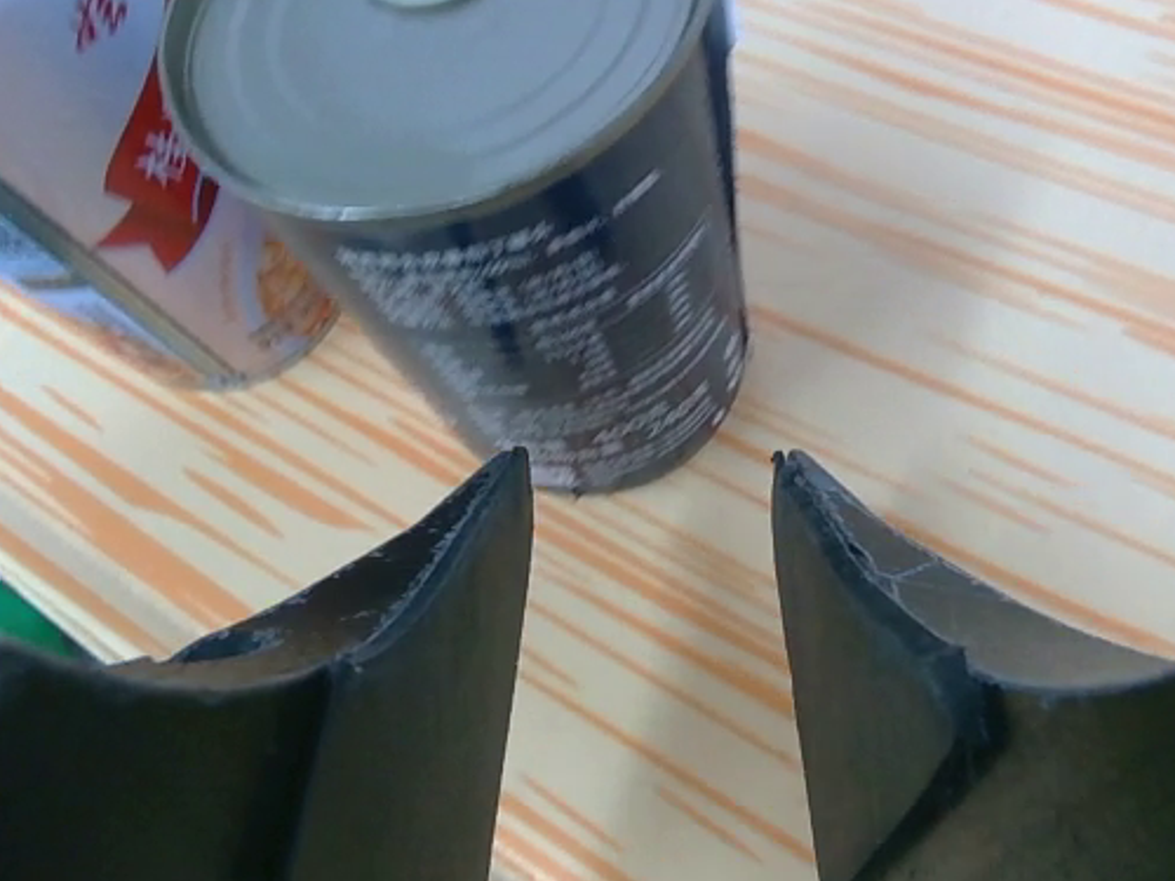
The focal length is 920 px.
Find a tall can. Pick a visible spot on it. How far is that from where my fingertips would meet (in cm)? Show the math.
Where the fingertips would meet: at (648, 480), depth: about 14.9 cm
Tall can: at (433, 50), depth: about 11.5 cm
Ahead = object depth - fingertip depth = 11.5 - 14.9 = -3.4 cm
Right of the fingertips: about -2.7 cm
Down from the fingertips: about -5.8 cm
Straight-line distance = sqrt(ahead^2 + right^2 + down^2) = sqrt((-3.4)^2 + (-2.7)^2 + (-5.8)^2) = 7.2 cm
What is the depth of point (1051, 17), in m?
0.23
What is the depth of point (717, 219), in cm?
14.3
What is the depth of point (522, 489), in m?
0.14
